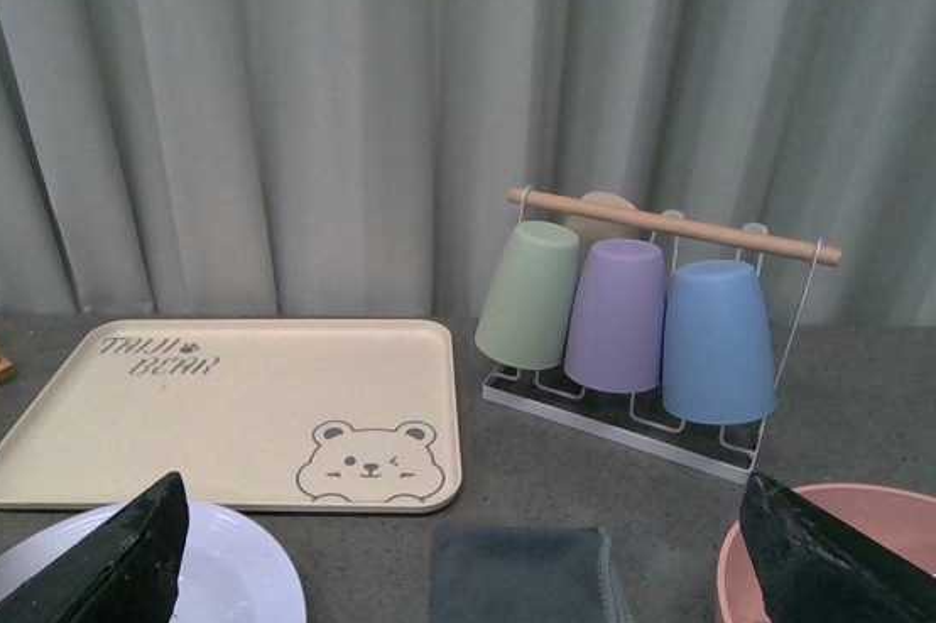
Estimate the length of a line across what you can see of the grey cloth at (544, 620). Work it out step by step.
True size ≈ 12.1 cm
Edges: (431, 620), (631, 620)
Size in pixels = 631 − 431 = 200 px
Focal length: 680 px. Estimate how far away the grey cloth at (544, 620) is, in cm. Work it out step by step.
Distance = focal length × true size ÷ size in pixels = 680 × 12.1 ÷ 200 = 41.1 cm
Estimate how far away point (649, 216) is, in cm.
53.3
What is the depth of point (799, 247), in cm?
48.1
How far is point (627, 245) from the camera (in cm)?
51.5
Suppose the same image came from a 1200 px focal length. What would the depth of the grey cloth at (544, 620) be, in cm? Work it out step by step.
Distance = focal length × true size ÷ size in pixels = 1200 × 12.1 ÷ 200 = 72.6 cm
